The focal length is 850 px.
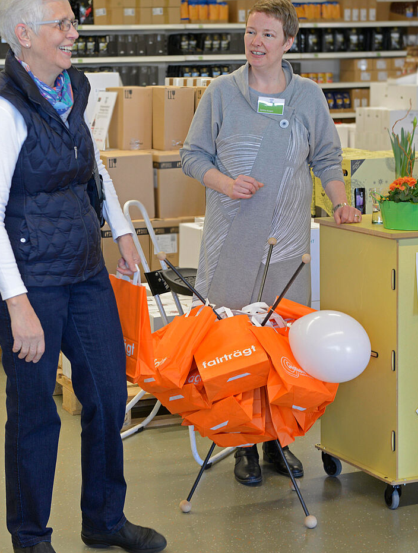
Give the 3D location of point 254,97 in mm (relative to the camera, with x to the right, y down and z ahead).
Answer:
(152, -600, 2832)

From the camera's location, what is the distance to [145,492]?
2.98m

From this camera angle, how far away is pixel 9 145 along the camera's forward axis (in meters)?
2.08

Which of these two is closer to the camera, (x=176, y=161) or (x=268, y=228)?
(x=268, y=228)

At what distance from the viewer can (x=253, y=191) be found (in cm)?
274

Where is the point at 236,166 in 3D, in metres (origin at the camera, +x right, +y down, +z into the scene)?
(0.09, -0.37, 2.85)

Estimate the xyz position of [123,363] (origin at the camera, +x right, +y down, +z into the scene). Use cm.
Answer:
(-25, 25, 242)

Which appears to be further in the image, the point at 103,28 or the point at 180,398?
the point at 103,28

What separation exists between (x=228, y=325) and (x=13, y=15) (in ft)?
3.50

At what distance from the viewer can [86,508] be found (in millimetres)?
2506

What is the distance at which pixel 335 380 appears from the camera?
8.31ft

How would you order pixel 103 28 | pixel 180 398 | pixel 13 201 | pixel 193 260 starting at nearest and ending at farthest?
pixel 13 201 → pixel 180 398 → pixel 193 260 → pixel 103 28

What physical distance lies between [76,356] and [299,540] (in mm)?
905

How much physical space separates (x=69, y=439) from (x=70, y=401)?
1.10ft

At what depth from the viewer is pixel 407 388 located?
269cm

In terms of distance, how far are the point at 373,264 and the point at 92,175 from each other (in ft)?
3.14

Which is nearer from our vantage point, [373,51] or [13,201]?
[13,201]

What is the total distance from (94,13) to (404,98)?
2.94 meters

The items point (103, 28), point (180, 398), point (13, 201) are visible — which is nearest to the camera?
point (13, 201)

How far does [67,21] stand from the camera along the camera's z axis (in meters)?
2.17

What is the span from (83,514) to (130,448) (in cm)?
90

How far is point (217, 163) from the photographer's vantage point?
9.64 ft

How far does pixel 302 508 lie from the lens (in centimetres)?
282
